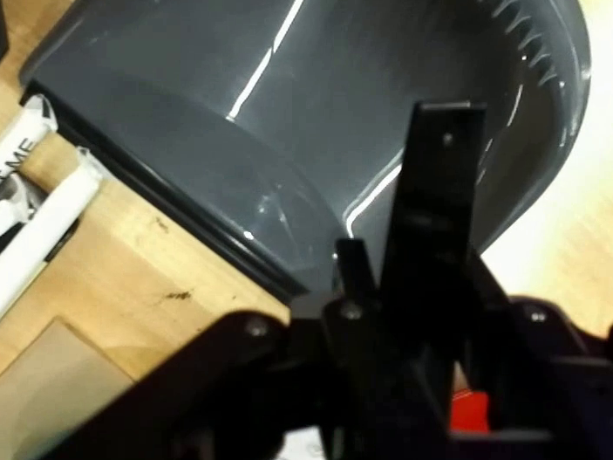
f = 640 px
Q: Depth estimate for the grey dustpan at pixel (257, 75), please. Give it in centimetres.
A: 31.6 cm
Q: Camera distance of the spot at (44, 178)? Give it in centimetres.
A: 32.4 cm
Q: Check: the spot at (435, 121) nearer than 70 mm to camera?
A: No
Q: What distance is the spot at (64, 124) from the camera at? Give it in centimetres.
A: 31.7 cm
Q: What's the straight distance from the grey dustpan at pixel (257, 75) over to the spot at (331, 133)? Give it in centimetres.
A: 4.7 cm
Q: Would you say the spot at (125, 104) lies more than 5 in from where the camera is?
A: Yes
